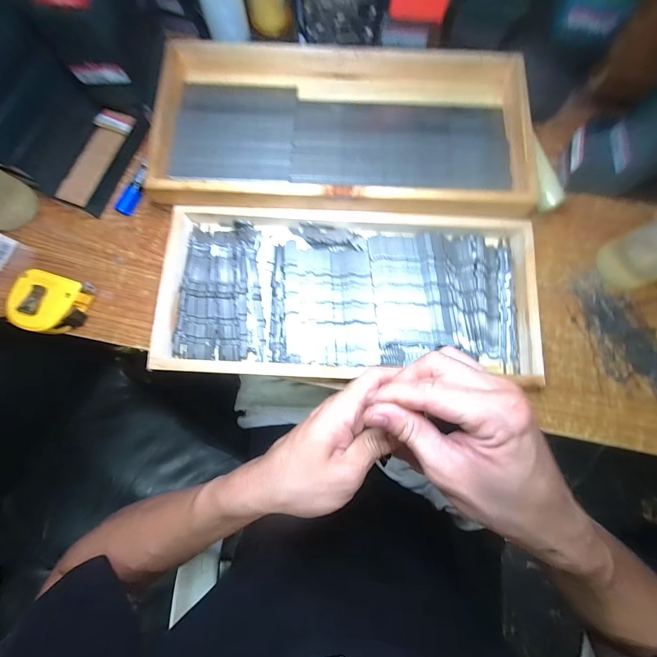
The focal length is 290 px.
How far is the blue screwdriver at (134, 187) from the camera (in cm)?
37.0
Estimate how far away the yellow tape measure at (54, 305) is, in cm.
33.2
